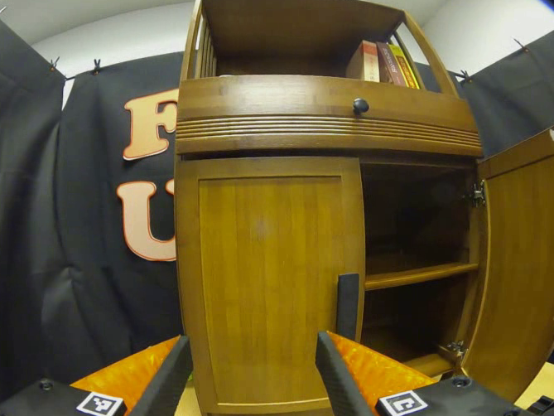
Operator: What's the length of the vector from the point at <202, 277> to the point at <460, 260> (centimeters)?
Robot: Close to 51.2 centimeters.
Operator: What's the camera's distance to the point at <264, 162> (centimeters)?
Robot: About 38.1 centimeters.
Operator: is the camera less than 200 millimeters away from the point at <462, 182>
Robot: No
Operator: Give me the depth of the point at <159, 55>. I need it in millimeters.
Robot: Roughly 978 millimeters from the viewpoint.
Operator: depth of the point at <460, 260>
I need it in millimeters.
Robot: It's about 456 millimeters away.
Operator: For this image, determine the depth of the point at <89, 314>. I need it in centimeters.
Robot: About 75.1 centimeters from the camera.
